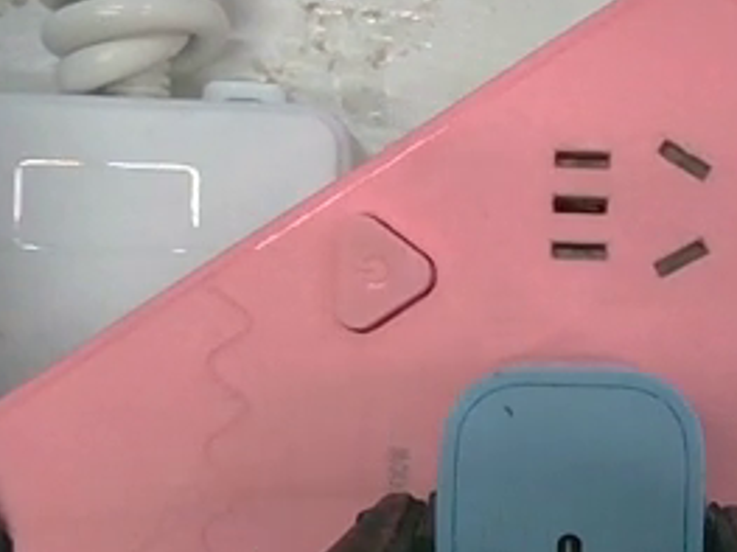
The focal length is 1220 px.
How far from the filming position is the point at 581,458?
12.5cm

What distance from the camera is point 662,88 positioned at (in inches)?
6.50

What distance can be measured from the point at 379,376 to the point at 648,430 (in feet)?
0.174

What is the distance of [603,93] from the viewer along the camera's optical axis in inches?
6.56

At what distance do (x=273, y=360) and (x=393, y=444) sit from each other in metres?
0.020

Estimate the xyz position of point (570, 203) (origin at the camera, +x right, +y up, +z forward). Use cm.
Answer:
(2.8, 1.0, 16.7)

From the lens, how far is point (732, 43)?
164mm

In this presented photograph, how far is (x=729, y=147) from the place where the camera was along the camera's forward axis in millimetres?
163

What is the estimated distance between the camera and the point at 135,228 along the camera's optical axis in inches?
8.20

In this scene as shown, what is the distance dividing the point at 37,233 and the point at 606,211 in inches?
3.76

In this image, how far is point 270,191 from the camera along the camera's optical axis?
0.207m

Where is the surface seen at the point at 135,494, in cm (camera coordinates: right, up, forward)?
(-3.1, -3.0, 17.3)

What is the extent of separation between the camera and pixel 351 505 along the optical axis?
16.9 cm

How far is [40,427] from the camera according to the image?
176 mm

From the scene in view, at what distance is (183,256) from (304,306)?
4.2 centimetres

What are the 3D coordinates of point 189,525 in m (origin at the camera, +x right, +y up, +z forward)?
(-0.024, -0.034, 0.172)
